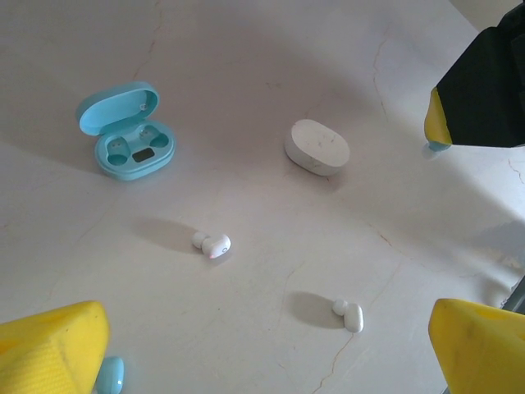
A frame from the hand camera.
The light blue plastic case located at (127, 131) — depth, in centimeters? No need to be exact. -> Maybe 24 centimeters.
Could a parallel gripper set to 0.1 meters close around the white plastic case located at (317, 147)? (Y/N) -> Y
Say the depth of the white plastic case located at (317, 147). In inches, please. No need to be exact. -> Approximately 11 inches.
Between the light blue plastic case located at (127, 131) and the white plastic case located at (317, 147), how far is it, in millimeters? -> Straight line: 156 millimeters.
